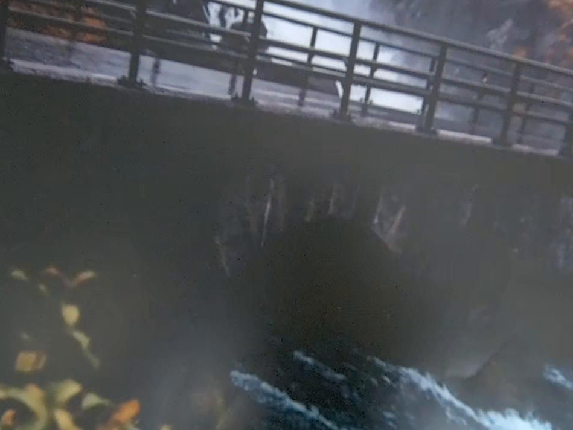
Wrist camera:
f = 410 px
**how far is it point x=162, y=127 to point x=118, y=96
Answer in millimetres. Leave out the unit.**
14

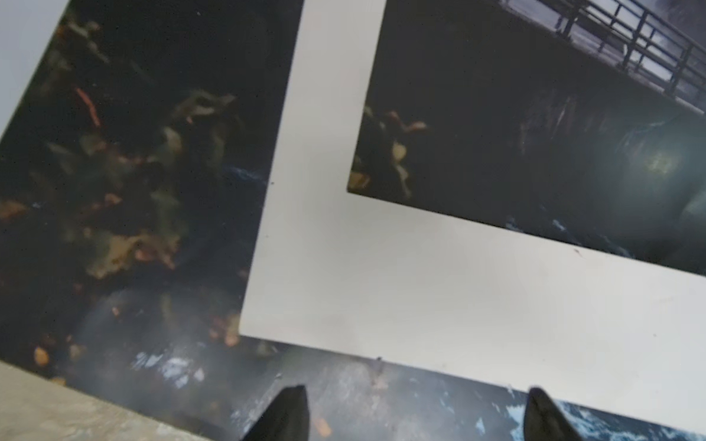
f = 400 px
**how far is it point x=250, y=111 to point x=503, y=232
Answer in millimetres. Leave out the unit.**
94

